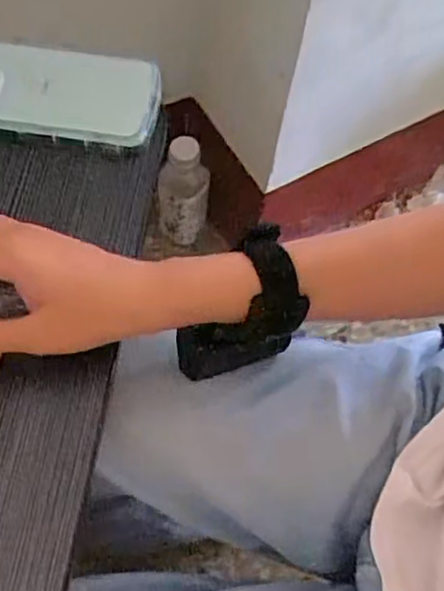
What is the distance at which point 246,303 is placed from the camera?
0.358 m

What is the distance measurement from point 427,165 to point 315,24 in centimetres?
45.7

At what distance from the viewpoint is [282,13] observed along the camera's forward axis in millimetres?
750

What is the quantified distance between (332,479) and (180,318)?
0.497 ft

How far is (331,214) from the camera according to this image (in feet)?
3.265

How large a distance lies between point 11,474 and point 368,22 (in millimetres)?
562

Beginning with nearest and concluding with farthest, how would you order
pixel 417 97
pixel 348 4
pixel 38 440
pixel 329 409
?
pixel 38 440 → pixel 329 409 → pixel 348 4 → pixel 417 97

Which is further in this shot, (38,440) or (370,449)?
(370,449)

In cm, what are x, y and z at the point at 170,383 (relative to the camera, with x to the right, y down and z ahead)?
(-3.1, 5.4, 39.4)

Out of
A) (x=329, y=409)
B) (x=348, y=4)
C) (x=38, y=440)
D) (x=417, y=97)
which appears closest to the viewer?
(x=38, y=440)

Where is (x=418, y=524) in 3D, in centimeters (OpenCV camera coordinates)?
(12.1, 14.1, 39.6)

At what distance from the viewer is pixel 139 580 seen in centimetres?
38.0

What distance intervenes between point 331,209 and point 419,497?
643 millimetres

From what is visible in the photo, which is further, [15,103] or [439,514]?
[15,103]

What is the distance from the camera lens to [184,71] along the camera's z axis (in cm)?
78.7

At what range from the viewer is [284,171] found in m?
0.839

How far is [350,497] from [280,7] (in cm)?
53.6

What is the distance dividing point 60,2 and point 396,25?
1.113 ft

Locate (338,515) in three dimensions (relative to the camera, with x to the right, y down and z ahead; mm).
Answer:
(76, 144, 418)

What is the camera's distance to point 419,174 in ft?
3.522

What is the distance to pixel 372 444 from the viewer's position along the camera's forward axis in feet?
1.331

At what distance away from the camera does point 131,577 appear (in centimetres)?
37.9

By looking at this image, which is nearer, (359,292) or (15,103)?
(359,292)
